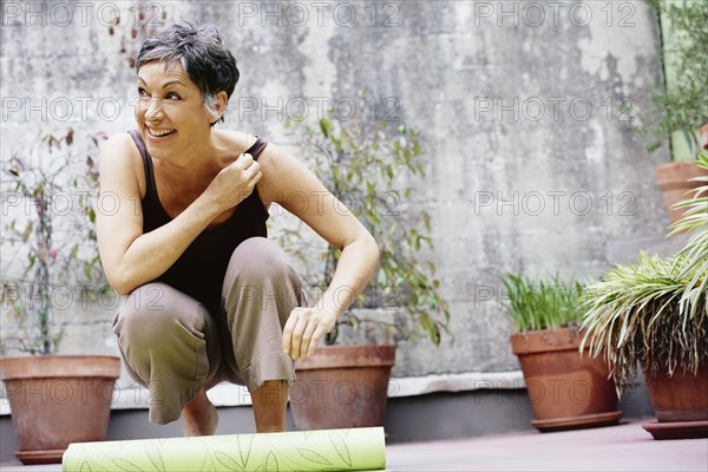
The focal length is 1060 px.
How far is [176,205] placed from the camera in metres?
2.24

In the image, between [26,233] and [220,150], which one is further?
[26,233]

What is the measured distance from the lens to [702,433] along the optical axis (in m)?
3.26

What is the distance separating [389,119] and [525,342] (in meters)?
1.26

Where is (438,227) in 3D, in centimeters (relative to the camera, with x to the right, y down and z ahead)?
(39, -4, 492)

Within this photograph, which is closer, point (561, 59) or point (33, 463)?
point (33, 463)

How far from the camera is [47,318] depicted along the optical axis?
4.46 meters

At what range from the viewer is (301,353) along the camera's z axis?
1.85 meters

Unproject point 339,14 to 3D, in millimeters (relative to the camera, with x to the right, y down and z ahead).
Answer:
(-70, -1044, 4996)

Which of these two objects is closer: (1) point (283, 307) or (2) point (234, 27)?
(1) point (283, 307)

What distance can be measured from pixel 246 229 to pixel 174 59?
0.41 metres

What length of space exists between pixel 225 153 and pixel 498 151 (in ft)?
9.56

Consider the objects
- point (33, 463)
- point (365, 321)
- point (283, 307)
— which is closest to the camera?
point (283, 307)

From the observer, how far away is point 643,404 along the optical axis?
4.58 metres

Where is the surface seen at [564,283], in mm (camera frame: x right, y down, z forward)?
(927, 210, 4664)

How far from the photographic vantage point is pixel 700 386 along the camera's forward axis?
327 cm

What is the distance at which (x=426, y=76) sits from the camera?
498 centimetres

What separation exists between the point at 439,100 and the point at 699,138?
1.19 metres

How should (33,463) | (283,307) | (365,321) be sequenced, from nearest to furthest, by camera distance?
(283,307) < (33,463) < (365,321)

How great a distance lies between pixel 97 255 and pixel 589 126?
233cm

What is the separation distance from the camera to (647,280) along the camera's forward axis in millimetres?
3281

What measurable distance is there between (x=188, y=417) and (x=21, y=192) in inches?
104

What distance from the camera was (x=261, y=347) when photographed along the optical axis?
201 cm
